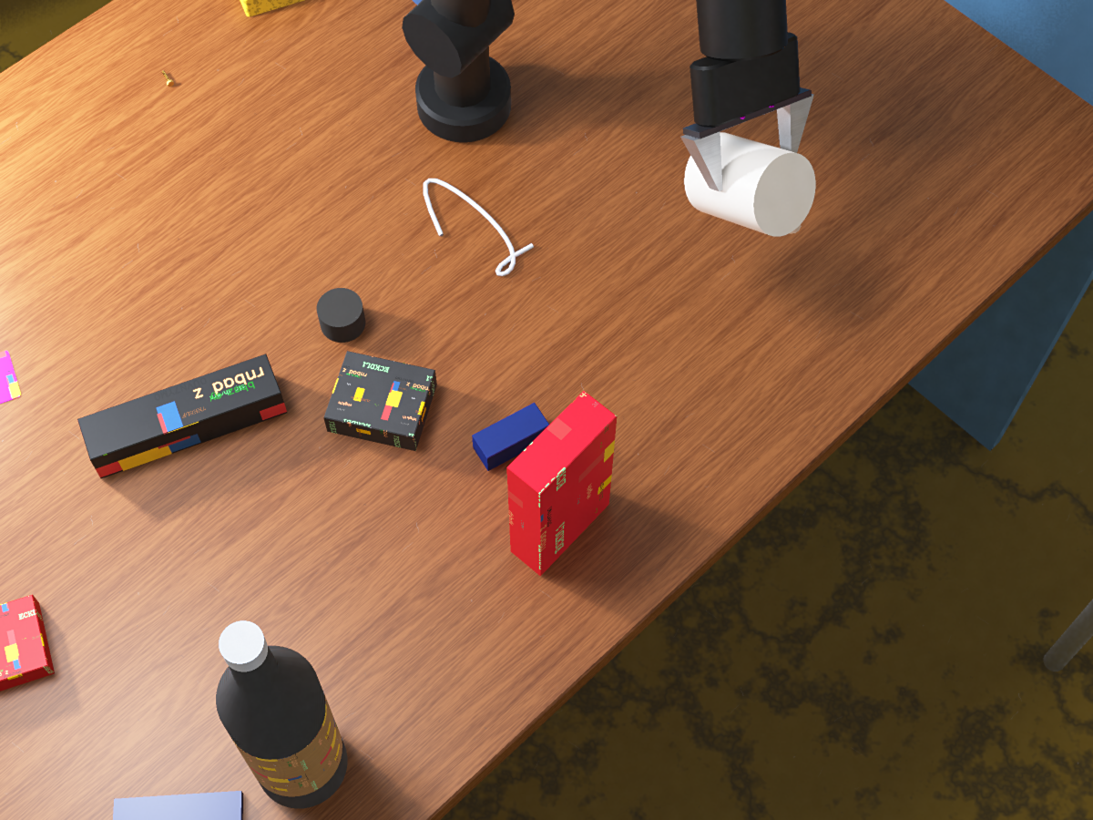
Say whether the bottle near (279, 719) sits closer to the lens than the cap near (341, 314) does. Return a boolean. true
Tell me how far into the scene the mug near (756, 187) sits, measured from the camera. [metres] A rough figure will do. 1.3 meters
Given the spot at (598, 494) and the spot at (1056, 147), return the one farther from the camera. the spot at (1056, 147)
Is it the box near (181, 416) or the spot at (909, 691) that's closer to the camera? the box near (181, 416)
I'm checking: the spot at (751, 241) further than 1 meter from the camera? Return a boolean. true
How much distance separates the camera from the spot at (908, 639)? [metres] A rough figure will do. 2.1 meters
